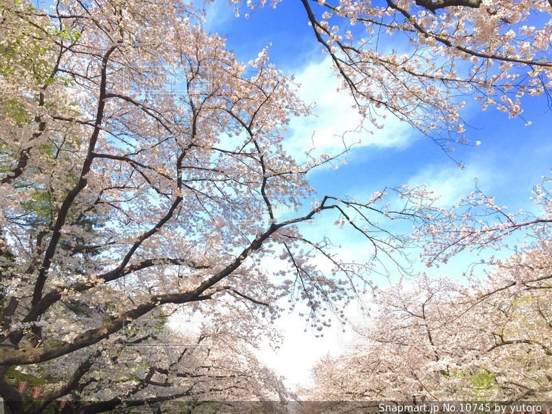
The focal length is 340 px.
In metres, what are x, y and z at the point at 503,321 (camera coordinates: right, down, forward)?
(6.24, 3.15, 9.44)

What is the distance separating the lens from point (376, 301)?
12.1 m

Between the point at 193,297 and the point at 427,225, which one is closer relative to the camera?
the point at 427,225

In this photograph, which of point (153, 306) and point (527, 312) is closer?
point (153, 306)

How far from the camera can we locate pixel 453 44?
3.44 m

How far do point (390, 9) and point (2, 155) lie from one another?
12.4 meters

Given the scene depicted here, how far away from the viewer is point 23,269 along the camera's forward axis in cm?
946

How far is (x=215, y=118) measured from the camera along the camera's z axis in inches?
278

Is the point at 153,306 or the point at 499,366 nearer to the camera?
the point at 153,306

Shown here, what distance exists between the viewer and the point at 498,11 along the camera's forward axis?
3.13m

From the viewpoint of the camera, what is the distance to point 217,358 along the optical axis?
50.2 ft

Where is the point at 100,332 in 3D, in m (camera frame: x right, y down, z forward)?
(-3.14, 2.24, 6.16)

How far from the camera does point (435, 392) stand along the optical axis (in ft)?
29.9

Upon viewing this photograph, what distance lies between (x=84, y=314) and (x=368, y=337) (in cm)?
1176

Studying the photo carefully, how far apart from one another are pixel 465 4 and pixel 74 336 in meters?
8.10

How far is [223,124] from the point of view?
280 inches

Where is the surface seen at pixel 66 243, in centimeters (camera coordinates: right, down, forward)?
(-857, 149, 1408)

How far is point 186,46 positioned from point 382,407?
1205cm

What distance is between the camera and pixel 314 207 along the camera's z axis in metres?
5.85

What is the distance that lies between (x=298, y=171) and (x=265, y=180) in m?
0.64

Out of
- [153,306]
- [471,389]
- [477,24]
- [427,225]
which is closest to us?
[477,24]

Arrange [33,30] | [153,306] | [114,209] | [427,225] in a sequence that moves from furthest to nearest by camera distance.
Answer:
[114,209], [153,306], [427,225], [33,30]

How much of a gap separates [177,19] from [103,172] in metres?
5.36
